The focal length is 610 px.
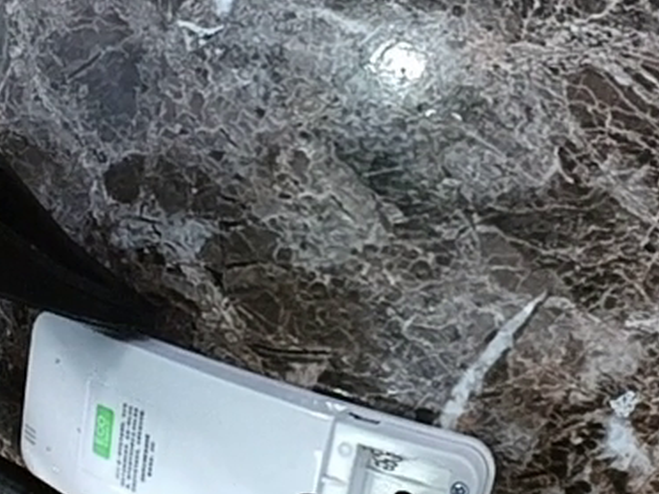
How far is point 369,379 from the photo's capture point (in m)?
0.14

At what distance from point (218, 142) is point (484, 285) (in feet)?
0.27

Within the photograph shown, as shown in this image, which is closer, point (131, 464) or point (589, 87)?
point (589, 87)

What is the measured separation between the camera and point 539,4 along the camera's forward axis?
0.437ft

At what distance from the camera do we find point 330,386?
0.486 ft

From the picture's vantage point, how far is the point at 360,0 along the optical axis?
153 mm

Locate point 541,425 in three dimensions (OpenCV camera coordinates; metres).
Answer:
(0.047, 0.041, 0.127)

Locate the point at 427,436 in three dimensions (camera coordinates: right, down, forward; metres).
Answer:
(0.022, 0.042, 0.130)

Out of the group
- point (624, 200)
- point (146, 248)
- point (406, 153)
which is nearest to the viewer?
point (624, 200)

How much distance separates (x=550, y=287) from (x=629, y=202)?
2.6 centimetres

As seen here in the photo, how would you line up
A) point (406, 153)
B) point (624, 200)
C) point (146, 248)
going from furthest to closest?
point (146, 248) > point (406, 153) > point (624, 200)

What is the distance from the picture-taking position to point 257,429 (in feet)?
0.45

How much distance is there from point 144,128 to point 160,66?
0.02 m

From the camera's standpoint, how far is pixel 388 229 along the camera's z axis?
0.477ft

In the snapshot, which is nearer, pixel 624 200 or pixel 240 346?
pixel 624 200

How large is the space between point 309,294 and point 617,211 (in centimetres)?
7.7

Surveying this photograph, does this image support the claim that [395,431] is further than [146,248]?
No

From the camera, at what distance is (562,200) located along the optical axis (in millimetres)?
129

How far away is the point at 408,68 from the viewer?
146 millimetres

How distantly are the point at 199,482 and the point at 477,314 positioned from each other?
7.9cm

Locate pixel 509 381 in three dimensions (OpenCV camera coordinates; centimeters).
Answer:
(4.0, 3.1, 13.1)

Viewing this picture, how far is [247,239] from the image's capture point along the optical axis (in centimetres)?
16.1
